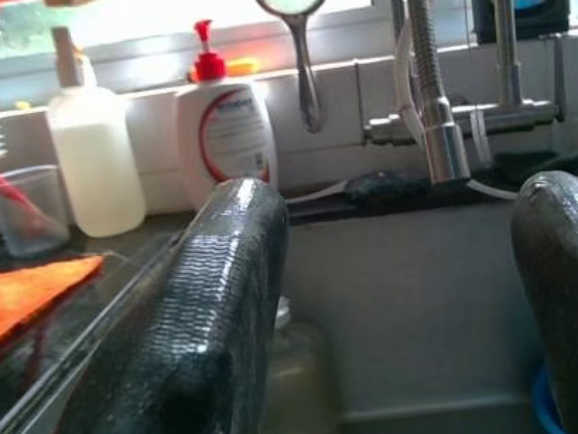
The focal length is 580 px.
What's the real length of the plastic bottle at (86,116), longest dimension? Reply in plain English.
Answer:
Physically, the plastic bottle at (86,116) is about 18.0 centimeters in length.
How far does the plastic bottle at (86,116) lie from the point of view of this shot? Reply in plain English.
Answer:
From where the picture was taken, the plastic bottle at (86,116) is about 52.1 centimeters away.
